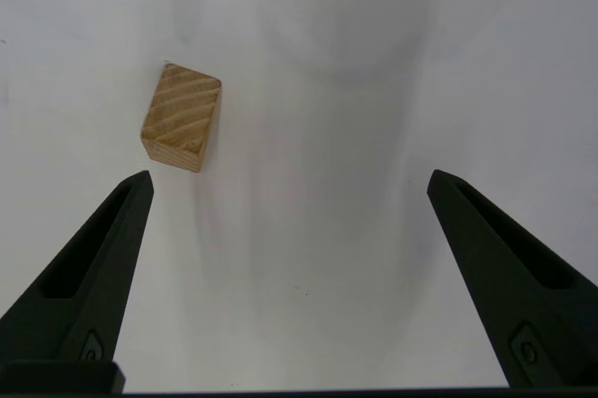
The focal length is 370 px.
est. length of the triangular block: 5 centimeters
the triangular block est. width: 3 centimeters
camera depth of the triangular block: 16 centimeters
